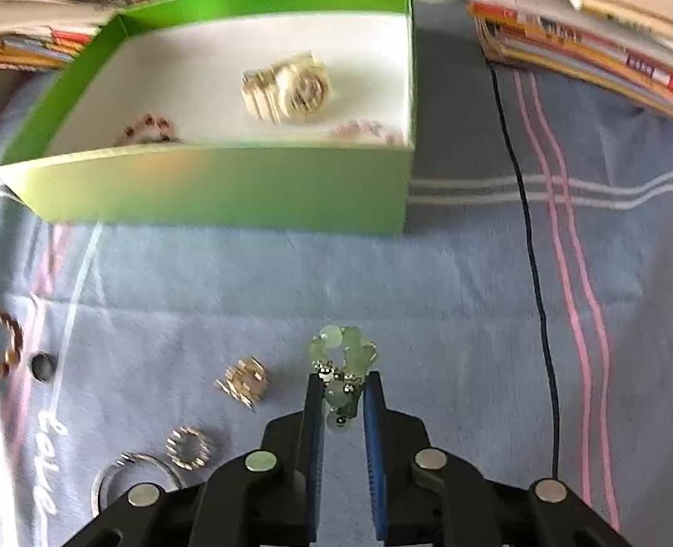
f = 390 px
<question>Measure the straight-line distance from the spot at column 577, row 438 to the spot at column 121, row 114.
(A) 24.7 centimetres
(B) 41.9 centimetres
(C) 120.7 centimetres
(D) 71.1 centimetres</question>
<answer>B</answer>
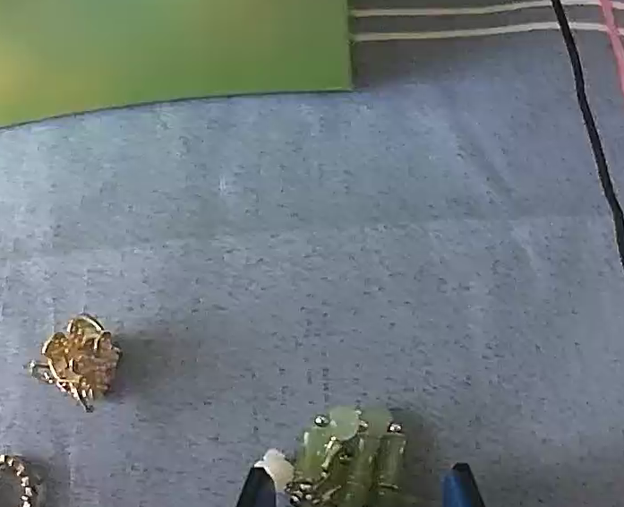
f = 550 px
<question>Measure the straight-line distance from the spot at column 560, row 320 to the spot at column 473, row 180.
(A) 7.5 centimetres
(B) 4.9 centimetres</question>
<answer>B</answer>
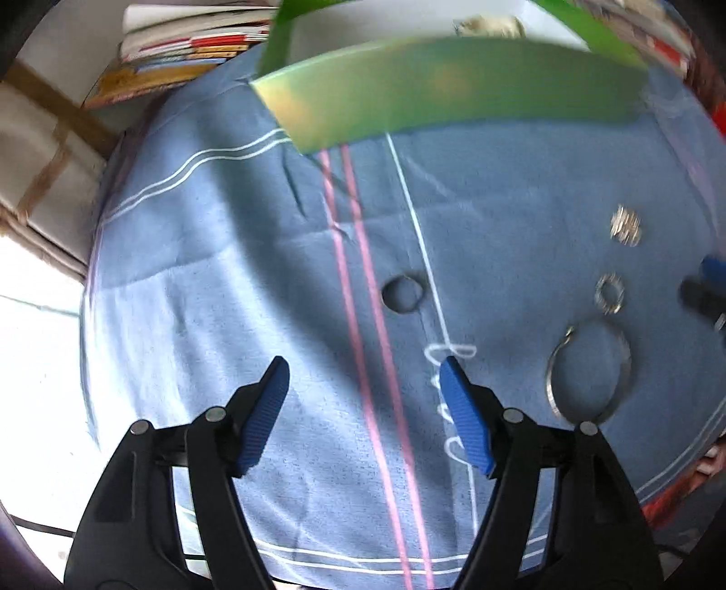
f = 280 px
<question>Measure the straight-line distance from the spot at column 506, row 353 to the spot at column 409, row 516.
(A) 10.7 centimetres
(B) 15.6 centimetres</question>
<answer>A</answer>
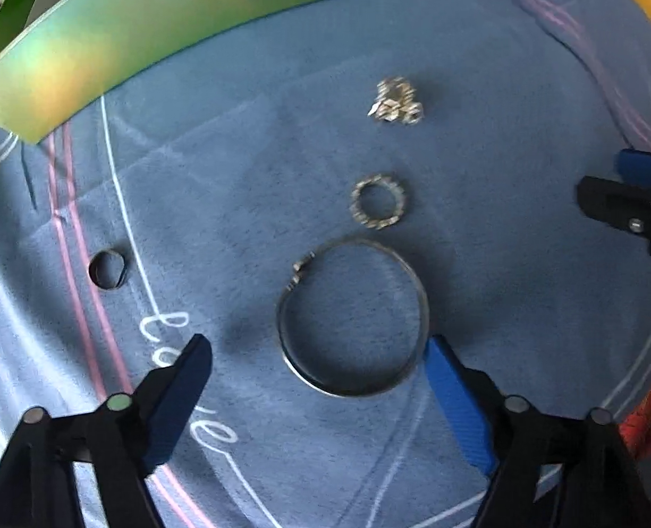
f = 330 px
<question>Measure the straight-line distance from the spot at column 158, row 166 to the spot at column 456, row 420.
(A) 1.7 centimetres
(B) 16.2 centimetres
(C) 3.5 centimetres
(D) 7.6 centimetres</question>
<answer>B</answer>
